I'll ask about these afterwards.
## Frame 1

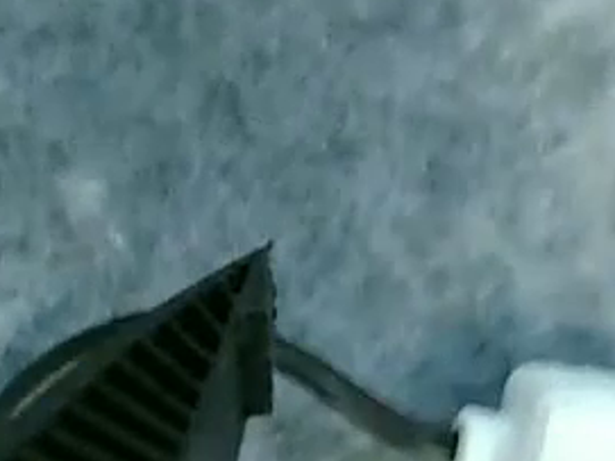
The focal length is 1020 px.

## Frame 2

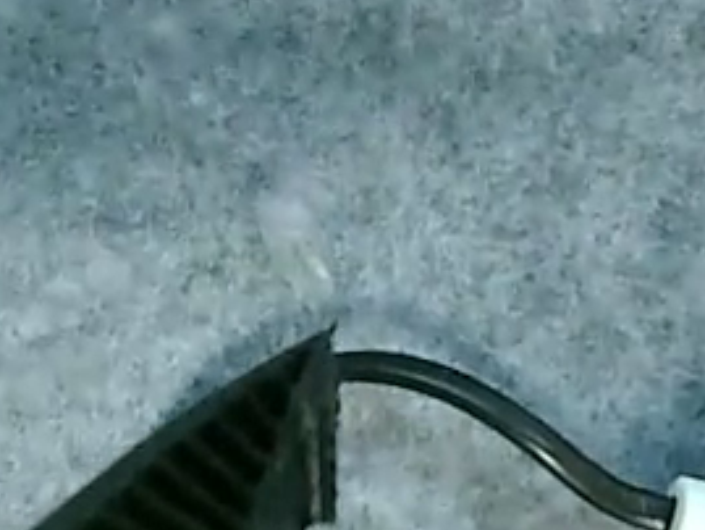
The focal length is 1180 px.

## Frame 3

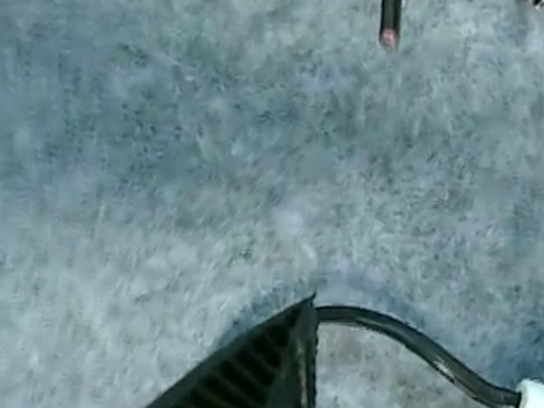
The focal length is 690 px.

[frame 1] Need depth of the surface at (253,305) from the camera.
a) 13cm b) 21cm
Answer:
a) 13cm
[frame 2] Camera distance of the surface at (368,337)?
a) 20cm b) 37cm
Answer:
a) 20cm
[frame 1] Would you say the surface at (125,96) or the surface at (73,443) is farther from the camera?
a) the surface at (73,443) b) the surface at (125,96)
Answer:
b) the surface at (125,96)
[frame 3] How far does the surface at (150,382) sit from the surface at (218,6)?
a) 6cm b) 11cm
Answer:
b) 11cm
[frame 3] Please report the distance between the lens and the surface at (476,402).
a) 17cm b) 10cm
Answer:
a) 17cm
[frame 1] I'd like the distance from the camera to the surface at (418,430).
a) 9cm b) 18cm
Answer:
b) 18cm
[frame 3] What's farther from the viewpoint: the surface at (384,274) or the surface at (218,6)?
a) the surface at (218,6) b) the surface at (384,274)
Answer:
a) the surface at (218,6)
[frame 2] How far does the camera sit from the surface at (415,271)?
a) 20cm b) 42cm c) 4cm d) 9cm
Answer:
a) 20cm
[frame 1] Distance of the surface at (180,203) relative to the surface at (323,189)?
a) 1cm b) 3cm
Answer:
b) 3cm
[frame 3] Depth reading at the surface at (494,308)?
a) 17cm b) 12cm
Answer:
a) 17cm
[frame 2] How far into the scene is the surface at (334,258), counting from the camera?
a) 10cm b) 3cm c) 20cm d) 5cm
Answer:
c) 20cm
